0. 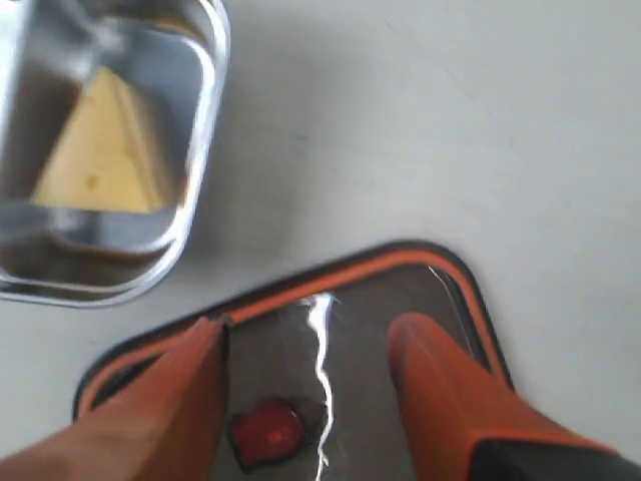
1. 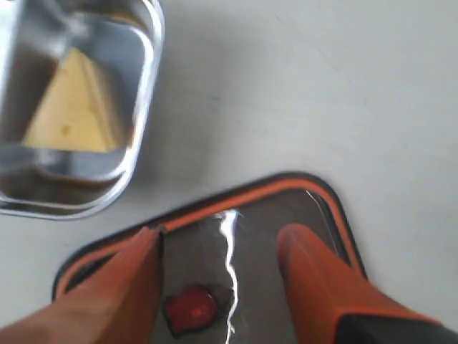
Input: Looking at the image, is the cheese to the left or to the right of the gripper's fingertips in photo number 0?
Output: left
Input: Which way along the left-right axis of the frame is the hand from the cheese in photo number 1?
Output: right
